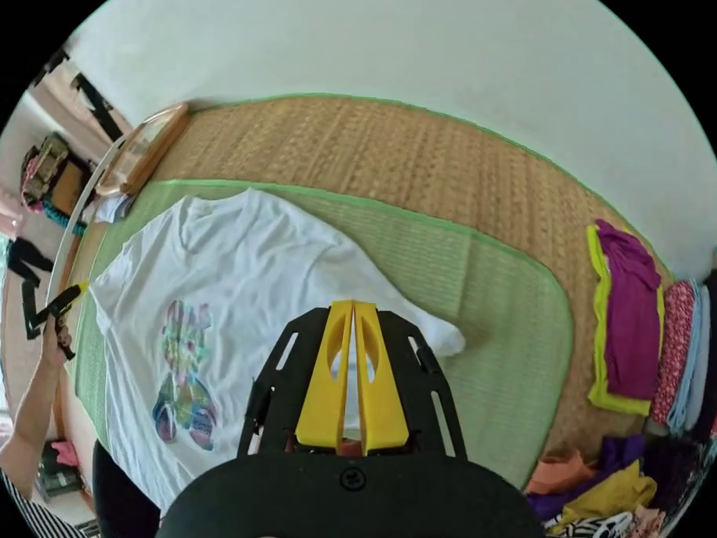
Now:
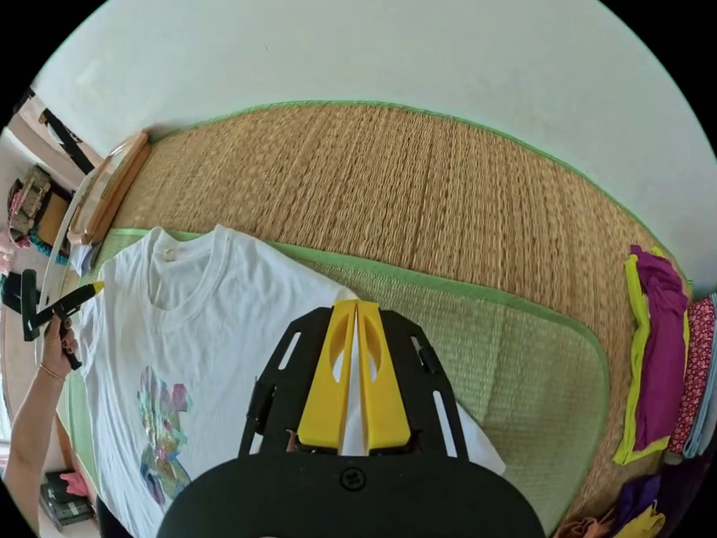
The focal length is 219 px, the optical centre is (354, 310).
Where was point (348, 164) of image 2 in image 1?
[365, 141]
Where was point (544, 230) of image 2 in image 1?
[508, 195]
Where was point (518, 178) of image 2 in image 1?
[491, 160]
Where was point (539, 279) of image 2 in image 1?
[501, 226]
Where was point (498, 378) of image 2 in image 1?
[466, 285]
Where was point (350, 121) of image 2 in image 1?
[367, 112]
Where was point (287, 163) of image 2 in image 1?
[319, 138]
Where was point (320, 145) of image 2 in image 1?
[345, 127]
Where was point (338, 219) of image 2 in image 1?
[356, 176]
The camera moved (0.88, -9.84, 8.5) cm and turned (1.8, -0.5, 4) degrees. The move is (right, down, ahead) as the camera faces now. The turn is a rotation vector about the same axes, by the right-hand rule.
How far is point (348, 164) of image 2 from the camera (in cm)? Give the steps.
Match in image 1: (365, 141)
Lens distortion: too large to triangulate
Depth by eye ≈ 23.2 cm
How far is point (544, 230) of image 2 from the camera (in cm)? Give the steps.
Match in image 1: (508, 195)
Lens distortion: too large to triangulate
Depth by eye ≈ 19.7 cm
